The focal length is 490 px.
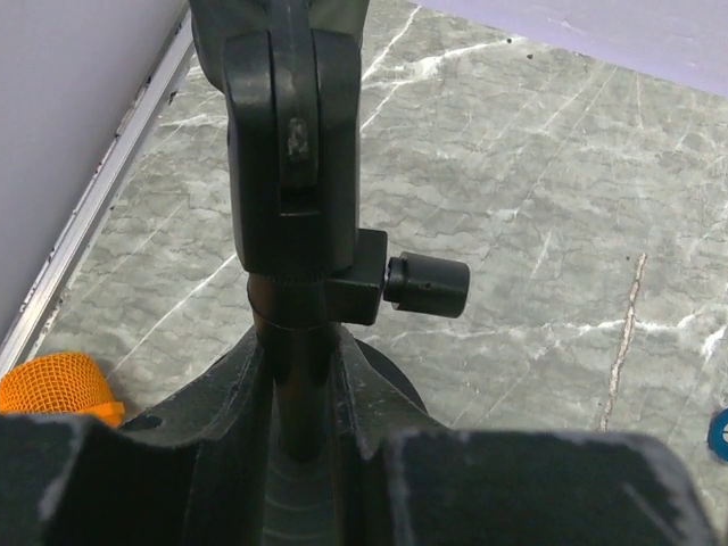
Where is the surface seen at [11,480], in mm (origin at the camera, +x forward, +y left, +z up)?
(30, 23, -14)

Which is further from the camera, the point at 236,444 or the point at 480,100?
the point at 480,100

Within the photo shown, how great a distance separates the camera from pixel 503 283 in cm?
26.5

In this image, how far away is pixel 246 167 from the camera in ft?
0.255

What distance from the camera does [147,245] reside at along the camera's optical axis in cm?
25.5

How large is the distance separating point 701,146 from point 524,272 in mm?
137

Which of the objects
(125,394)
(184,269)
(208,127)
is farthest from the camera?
(208,127)

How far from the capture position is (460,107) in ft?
0.969

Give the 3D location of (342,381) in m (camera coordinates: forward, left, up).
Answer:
(0.097, 0.004, -0.022)

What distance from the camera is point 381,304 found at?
0.841ft

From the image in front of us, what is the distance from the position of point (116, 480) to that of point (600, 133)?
1.041ft

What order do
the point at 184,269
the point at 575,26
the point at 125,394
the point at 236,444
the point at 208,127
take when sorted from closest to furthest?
the point at 236,444, the point at 125,394, the point at 184,269, the point at 208,127, the point at 575,26

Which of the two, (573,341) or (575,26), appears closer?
(573,341)

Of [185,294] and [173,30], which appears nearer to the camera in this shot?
[185,294]

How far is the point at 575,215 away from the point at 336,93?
237 millimetres

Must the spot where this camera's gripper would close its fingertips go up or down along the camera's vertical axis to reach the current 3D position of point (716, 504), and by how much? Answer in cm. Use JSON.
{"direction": "down", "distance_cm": 9.0}

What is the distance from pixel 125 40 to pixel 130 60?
0.013 m

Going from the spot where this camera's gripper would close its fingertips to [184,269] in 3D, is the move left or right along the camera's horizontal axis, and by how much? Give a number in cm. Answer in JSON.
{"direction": "left", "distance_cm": 7.7}

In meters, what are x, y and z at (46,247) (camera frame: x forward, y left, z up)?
(0.269, 0.184, 0.015)

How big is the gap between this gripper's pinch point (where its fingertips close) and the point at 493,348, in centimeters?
13.6

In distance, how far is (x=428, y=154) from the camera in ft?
0.933

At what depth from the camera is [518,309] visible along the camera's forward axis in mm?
261

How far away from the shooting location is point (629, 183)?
289 millimetres

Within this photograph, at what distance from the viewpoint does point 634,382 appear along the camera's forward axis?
25.5 centimetres

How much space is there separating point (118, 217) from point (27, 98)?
0.071 meters

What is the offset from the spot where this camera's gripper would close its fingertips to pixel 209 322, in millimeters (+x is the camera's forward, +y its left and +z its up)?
(97, 61, -7)

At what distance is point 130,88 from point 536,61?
254 millimetres
